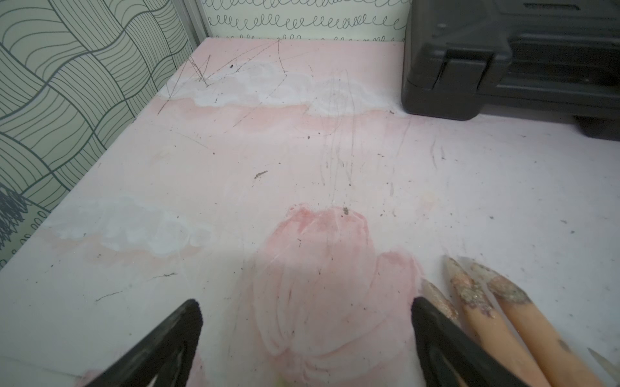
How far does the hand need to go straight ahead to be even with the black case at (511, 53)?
136 millimetres
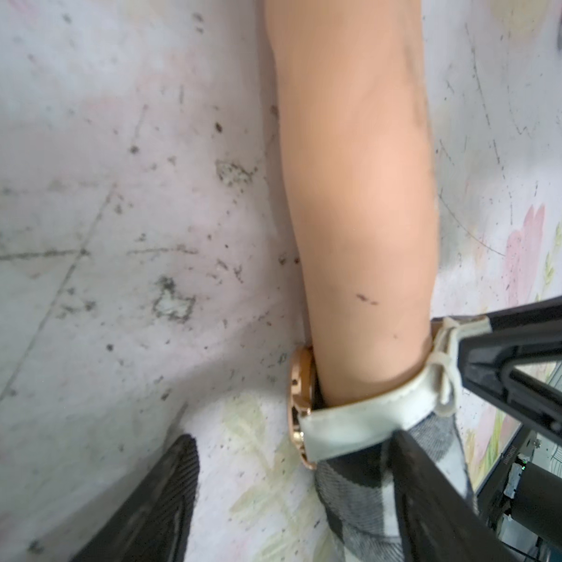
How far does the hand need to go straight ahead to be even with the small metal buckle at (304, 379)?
17 millimetres
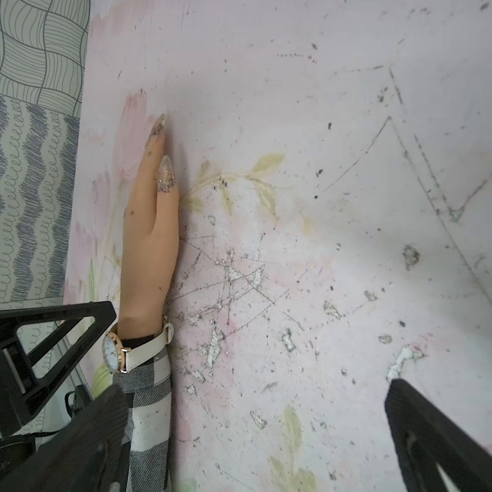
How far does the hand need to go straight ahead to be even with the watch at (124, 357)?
99 millimetres
